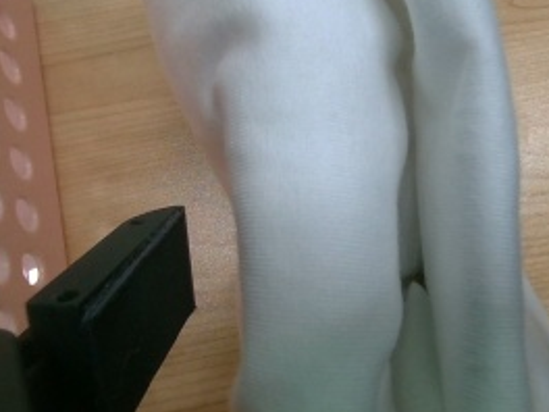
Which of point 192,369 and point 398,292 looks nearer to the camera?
point 398,292

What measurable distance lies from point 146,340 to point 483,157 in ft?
0.206

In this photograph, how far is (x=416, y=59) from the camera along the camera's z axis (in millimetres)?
71

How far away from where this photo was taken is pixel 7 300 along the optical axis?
11.3 centimetres

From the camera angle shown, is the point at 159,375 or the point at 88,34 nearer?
the point at 159,375

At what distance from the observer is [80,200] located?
0.512 ft

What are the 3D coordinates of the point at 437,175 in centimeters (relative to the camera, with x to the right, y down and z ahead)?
(2.5, -0.5, 6.7)

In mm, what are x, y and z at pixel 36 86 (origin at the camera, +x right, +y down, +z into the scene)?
(-75, -39, 156)

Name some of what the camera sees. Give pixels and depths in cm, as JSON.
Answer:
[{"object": "cloth", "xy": [335, 161], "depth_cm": 6.6}]

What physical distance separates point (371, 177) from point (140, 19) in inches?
5.32

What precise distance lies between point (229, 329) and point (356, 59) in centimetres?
9.9

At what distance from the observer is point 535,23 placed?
0.156 m

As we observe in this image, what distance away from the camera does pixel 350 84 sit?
0.228 ft

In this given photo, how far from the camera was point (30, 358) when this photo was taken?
6.7cm

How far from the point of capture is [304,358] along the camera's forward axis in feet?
0.200

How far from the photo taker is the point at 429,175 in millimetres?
68

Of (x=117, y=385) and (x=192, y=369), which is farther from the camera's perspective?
(x=192, y=369)

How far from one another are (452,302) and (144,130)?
0.409 ft
